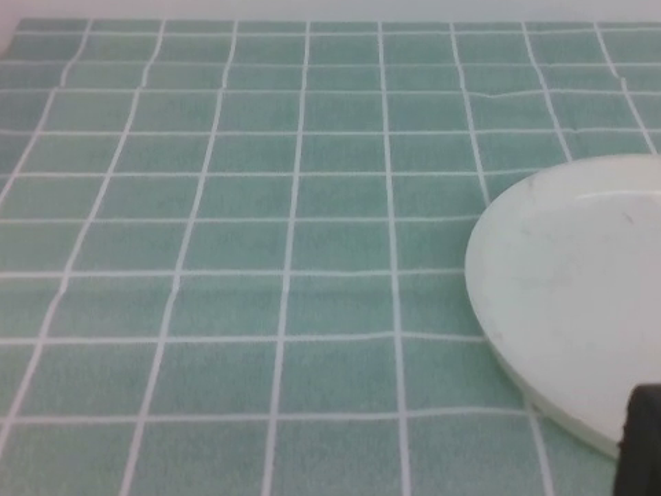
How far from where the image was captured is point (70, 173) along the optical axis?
422 millimetres

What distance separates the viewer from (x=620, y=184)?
391 mm

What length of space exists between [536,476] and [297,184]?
0.190 metres

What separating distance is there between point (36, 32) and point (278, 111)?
190mm

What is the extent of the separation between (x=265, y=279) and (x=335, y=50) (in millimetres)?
213

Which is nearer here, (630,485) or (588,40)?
(630,485)

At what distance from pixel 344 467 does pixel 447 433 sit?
3.8 cm

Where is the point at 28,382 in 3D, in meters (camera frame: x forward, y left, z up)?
(0.315, 0.110, -0.049)

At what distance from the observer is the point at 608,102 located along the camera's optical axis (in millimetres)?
454

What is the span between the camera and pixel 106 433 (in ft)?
0.968

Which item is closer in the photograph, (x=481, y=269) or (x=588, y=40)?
(x=481, y=269)

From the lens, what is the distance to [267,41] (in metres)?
0.527

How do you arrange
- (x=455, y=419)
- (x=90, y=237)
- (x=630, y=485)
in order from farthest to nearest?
(x=90, y=237)
(x=455, y=419)
(x=630, y=485)

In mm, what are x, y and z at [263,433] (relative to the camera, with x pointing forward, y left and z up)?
(290, 23, -64)

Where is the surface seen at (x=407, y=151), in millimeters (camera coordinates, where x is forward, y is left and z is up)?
(424, -39, 49)

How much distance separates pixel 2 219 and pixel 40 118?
0.090 m

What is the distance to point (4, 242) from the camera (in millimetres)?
381

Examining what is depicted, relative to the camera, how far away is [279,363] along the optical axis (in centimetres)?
31.6

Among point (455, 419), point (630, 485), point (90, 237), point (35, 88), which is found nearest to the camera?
point (630, 485)

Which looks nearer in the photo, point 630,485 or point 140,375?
point 630,485

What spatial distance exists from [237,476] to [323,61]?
29.5cm

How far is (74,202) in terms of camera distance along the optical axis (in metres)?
0.403

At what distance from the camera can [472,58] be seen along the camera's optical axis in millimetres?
500
